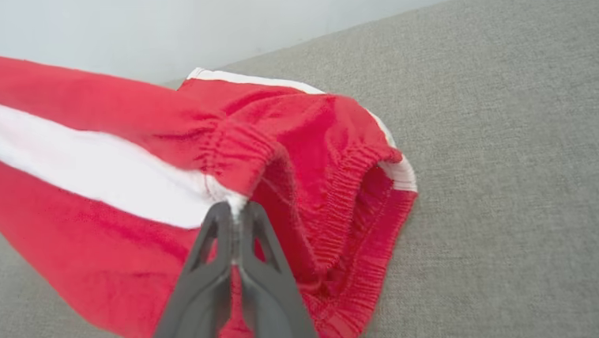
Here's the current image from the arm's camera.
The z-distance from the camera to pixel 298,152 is 8.5 inches.
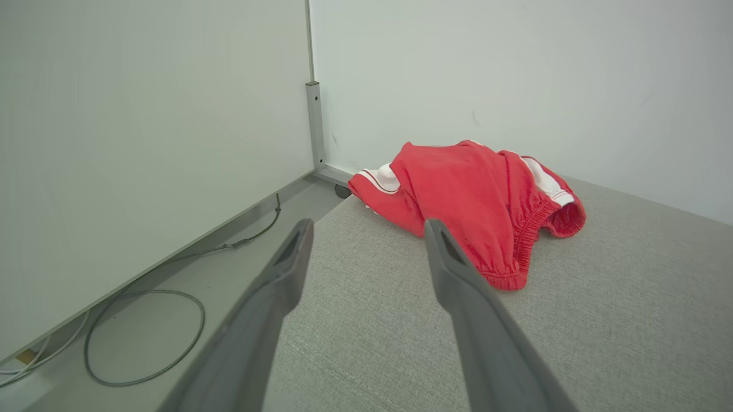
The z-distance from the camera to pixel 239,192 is 30.8 inches.
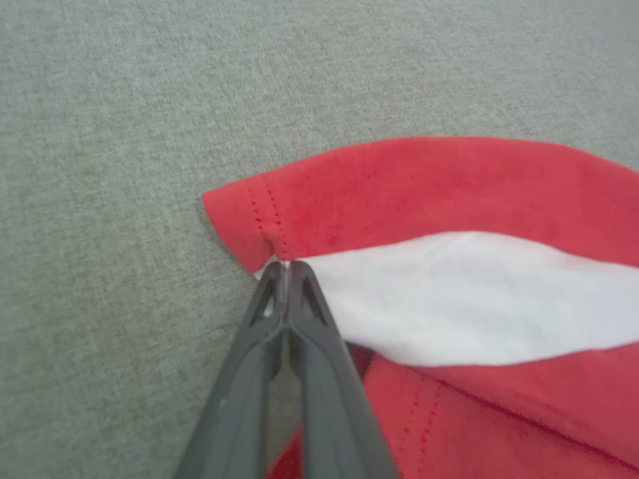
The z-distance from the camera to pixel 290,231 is 4.0 inches.
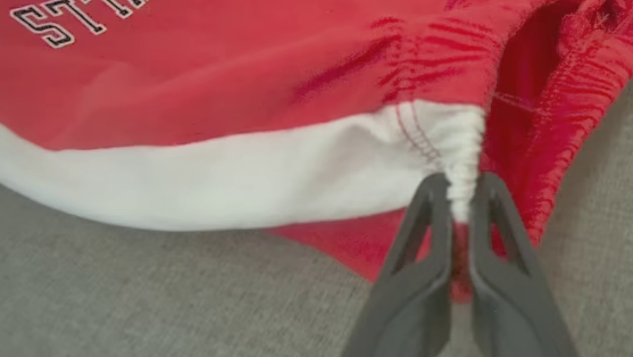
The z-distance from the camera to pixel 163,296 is 6.6 inches.
